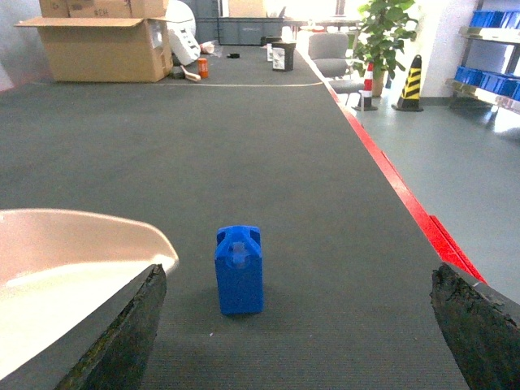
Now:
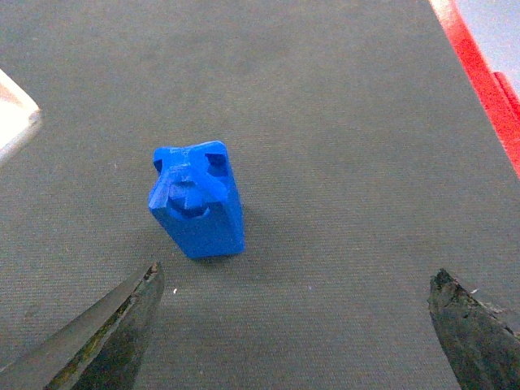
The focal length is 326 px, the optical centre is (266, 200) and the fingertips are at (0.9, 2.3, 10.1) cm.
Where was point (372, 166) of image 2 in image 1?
[352, 264]
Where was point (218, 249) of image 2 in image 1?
[246, 306]
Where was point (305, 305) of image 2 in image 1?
[306, 346]
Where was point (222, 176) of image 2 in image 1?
[258, 244]
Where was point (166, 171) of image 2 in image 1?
[228, 235]
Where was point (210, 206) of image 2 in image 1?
[252, 259]
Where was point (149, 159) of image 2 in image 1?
[194, 252]
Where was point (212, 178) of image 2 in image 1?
[254, 242]
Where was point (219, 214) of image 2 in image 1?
[256, 267]
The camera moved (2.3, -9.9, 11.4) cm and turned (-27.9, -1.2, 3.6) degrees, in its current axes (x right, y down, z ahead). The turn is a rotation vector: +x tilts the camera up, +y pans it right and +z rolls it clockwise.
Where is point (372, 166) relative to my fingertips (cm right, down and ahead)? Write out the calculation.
In image 1: (352, 264)
Lens distortion: small
Corrected for the turn = (352, 264) rotated by (27.9, 1.2, -3.6) degrees = (361, 95)
Disparity in y = 95 - 166 = -71 px
Pixels from centre = 95 - 200 = -105 px
Depth = (focal length * move down - pixels from centre * move ahead) / disparity = (326 * (-9.9) - (-105) * 11.4) / (-71) = (-3227.4 - (-1197)) / (-71) = -2030.4 / (-71) = 28.6 cm
Right of the camera = (x - centre x) * depth / focal length = (372 - 266) * 28.6 / 326 = 9.3 cm
Down from the camera = (y - centre y) * depth / focal length = (166 - 200) * 28.6 / 326 = -3.0 cm
Offset = (right, down, depth) - fingertips = (9.3, -3.0, 28.6) - (0.9, 2.3, 10.1) = (8.4, -5.3, 18.5) cm
Between the fingers? no
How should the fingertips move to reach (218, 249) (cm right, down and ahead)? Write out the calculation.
In image 1: (246, 306)
Lens distortion: small
Corrected for the turn = (246, 306) rotated by (27.9, 1.2, -3.6) degrees = (255, 144)
Disparity in y = 144 - 249 = -105 px
Pixels from centre = 144 - 200 = -56 px
Depth = (focal length * move down - pixels from centre * move ahead) / disparity = (326 * (-9.9) - (-56) * 11.4) / (-105) = (-3227.4 - (-638.4)) / (-105) = -2589 / (-105) = 24.7 cm
Right of the camera = (x - centre x) * depth / focal length = (218 - 266) * 24.7 / 326 = -3.6 cm
Down from the camera = (y - centre y) * depth / focal length = (249 - 200) * 24.7 / 326 = 3.7 cm
Offset = (right, down, depth) - fingertips = (-3.6, 3.7, 24.7) - (0.9, 2.3, 10.1) = (-4.5, 1.4, 14.6) cm
Between the fingers? no
